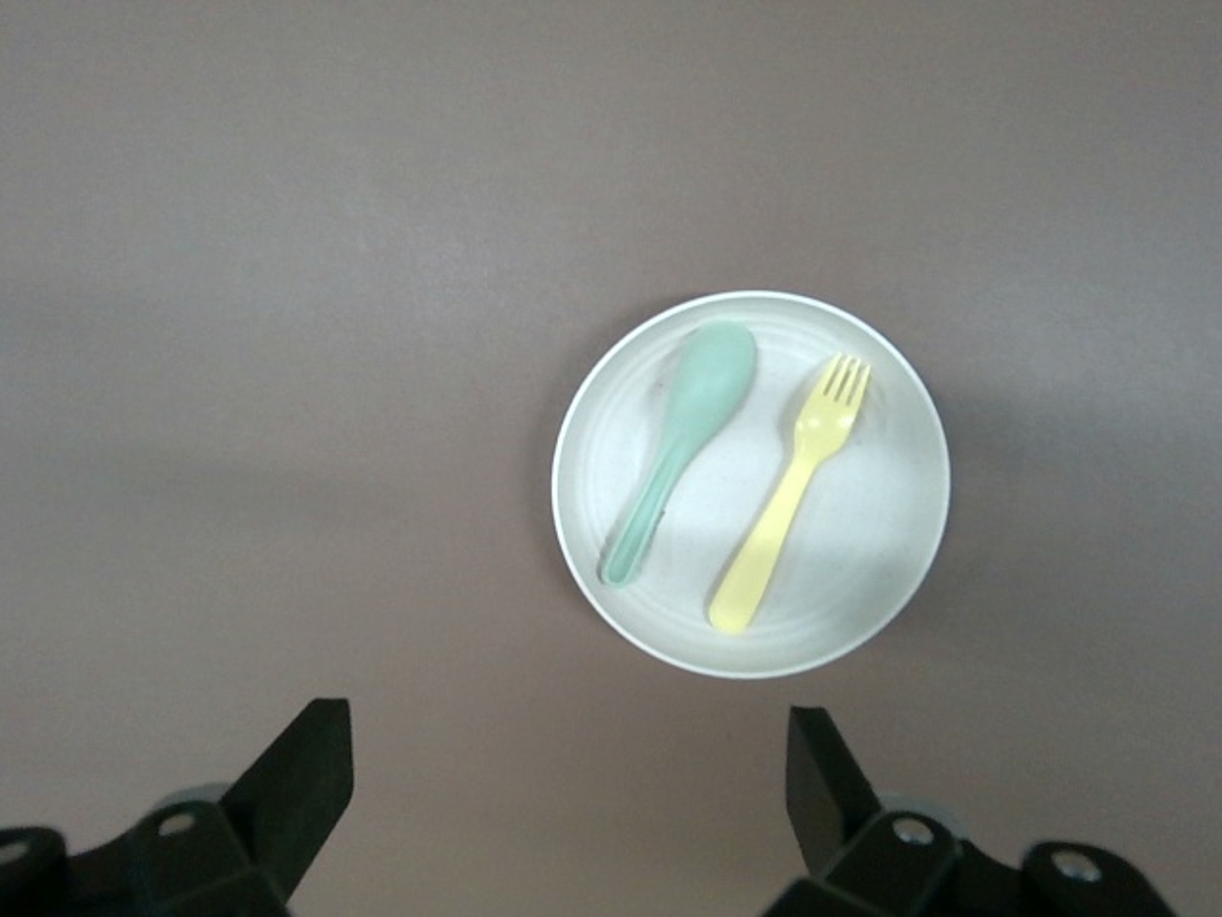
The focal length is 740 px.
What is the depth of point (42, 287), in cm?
39.7
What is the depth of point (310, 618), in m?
0.423
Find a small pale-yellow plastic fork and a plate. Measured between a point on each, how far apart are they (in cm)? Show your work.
Small pale-yellow plastic fork: at (833, 402), depth ≈ 37.2 cm
Plate: at (863, 543), depth ≈ 39.6 cm
Gap across the image ≈ 7.7 cm
Depth gap = 39.6 - 37.2 = 2.4 cm
Straight-line distance = sqrt(gap across the image^2 + depth gap^2) = sqrt(7.7^2 + 2.4^2) = 8.1 cm
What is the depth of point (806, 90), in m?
0.364
